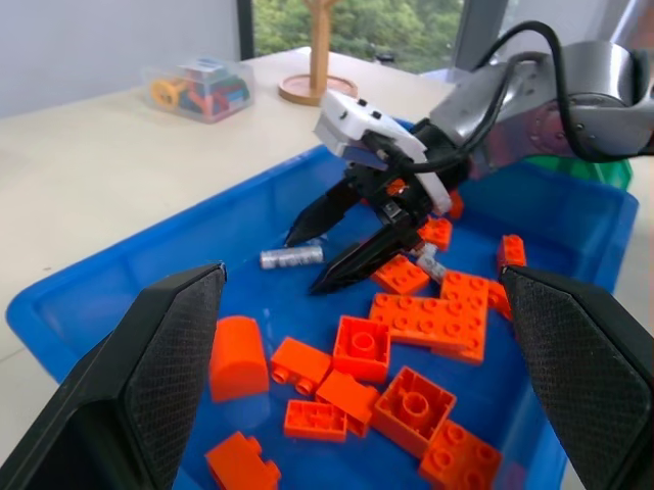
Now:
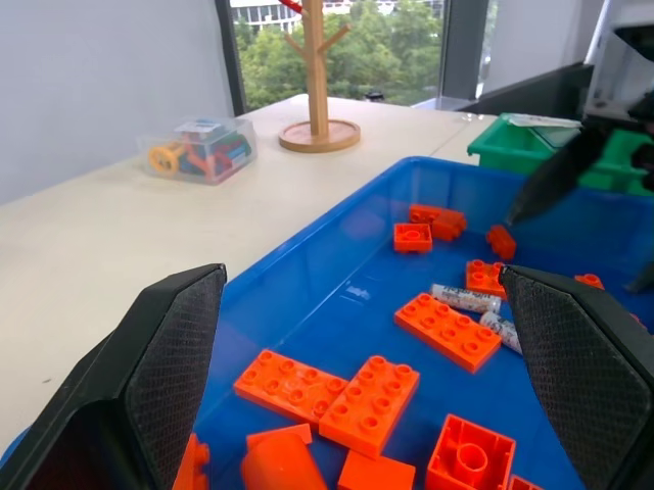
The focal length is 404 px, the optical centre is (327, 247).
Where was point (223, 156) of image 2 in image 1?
[221, 97]
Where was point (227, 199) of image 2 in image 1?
[220, 138]
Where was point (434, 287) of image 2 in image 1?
hidden
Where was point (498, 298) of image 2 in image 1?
[435, 246]
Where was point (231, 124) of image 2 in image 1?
[234, 67]
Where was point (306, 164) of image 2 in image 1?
[299, 115]
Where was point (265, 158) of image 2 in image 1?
[261, 105]
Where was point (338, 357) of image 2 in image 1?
[290, 277]
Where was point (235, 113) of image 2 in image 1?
[241, 57]
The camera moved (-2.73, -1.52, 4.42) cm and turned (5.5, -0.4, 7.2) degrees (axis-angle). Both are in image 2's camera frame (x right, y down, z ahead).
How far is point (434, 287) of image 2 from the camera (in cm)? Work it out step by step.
In image 1: hidden, so can't triangulate
Depth by eye ≈ 28.4 cm
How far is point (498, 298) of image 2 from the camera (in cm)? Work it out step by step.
In image 1: (435, 246)
Lens distortion: small
Without the rotation = (435, 246) rotated by (-5.5, 0.4, -7.2) degrees = (440, 271)
Parallax in x = 440 - 498 = -58 px
Pixels from centre = 440 - 327 = 113 px
Depth = (focal length · move right - pixels from centre · move ahead) / parallax = (404 · (-2.73) - 113 · 4.42) / (-58) = (-1102.92 - 499.46) / (-58) = -1602.38 / (-58) = 27.6 cm
